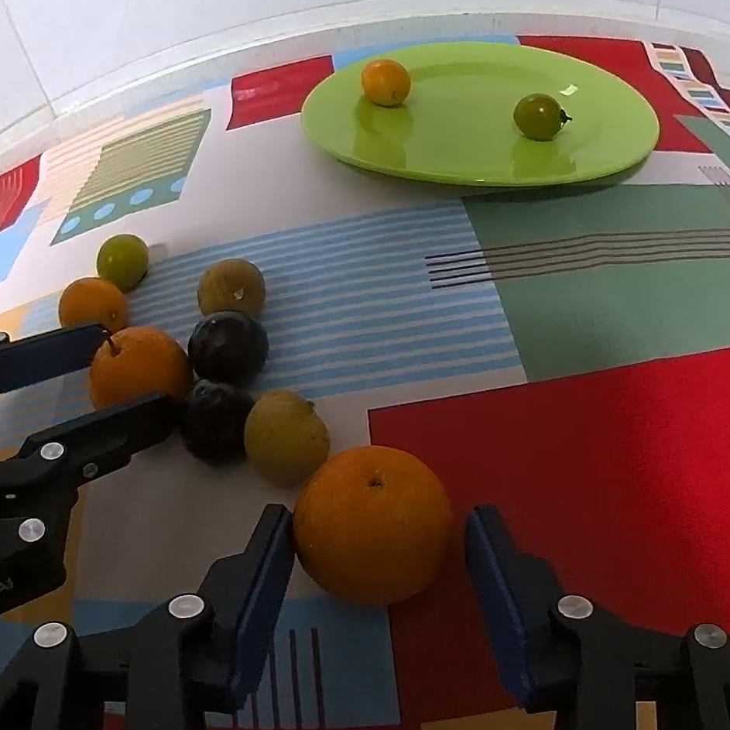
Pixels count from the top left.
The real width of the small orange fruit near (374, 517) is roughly 38 mm.
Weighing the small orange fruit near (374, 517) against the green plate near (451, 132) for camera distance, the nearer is the small orange fruit.
